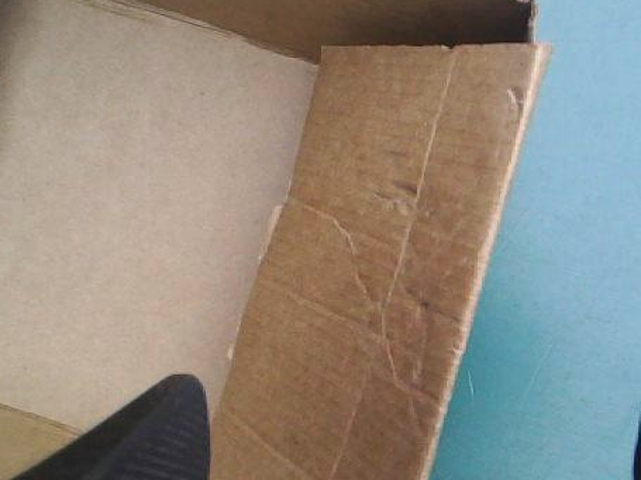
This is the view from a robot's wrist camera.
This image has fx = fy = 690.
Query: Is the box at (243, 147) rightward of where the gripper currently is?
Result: no
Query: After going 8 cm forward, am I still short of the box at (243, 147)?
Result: yes
